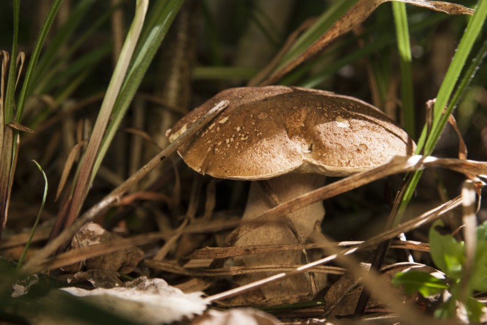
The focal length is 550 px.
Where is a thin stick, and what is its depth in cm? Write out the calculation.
Position in the image: (344, 252)
Endpoints: (208, 302), (459, 204)
Size in pixels = sqrt((459 - 208)**2 + (302 - 204)**2) = 269 px
True size ~ 9.0 cm
Distance = focal length * true size / size in pixels = 550 * 9.0 / 269 = 18.4 cm
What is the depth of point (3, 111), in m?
0.201
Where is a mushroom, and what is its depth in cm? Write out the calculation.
Position in the image: (287, 157)
Endpoints: (202, 173), (383, 114)
Size in pixels = sqrt((383 - 202)**2 + (173 - 114)**2) = 190 px
True size ~ 7.2 cm
Distance = focal length * true size / size in pixels = 550 * 7.2 / 190 = 20.8 cm
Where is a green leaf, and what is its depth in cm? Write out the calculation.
Position in the image: (446, 252)
Endpoints: (433, 225), (459, 278)
Size in pixels = sqrt((459 - 433)**2 + (278 - 225)**2) = 59 px
True size ~ 1.8 cm
Distance = focal length * true size / size in pixels = 550 * 1.8 / 59 = 16.8 cm
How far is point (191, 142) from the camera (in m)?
0.214
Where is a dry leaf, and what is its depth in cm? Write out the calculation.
Position in the image: (353, 290)
Endpoints: (325, 304), (431, 267)
Size in pixels = sqrt((431 - 325)**2 + (304 - 267)**2) = 112 px
True size ~ 4.1 cm
Distance = focal length * true size / size in pixels = 550 * 4.1 / 112 = 20.1 cm
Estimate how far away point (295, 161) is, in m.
0.196
